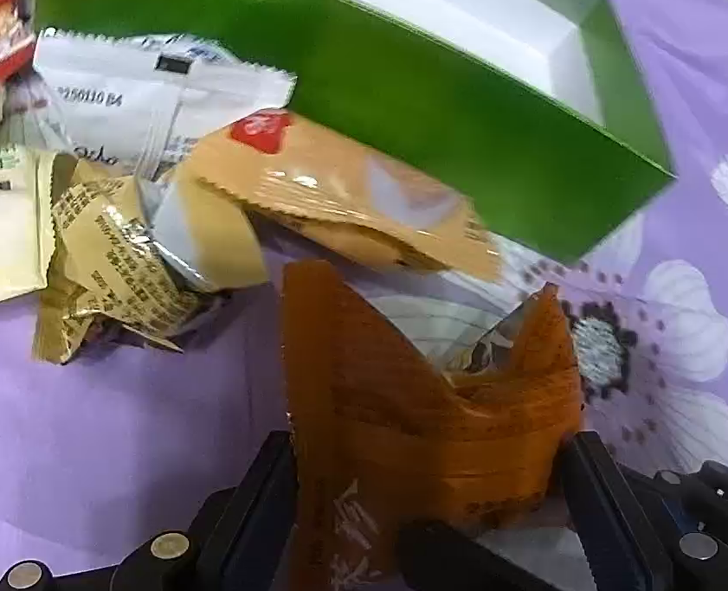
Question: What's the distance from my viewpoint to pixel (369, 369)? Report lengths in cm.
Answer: 10.7 cm

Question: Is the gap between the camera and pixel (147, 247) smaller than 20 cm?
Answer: yes

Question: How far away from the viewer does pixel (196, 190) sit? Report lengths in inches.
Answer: 5.0 in

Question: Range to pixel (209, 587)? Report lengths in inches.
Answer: 2.7 in

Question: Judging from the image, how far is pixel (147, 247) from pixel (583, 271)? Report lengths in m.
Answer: 0.194 m

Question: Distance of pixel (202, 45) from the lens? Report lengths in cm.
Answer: 14.1 cm

